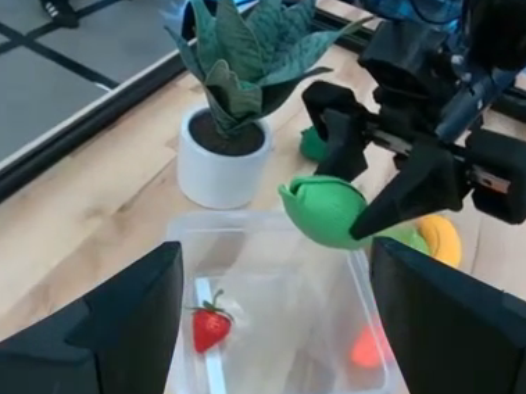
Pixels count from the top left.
* **end effector to the strawberry at <211, 326> axial:** 212 mm
* **left/right shift for the strawberry at <211, 326>:** left: 29 mm
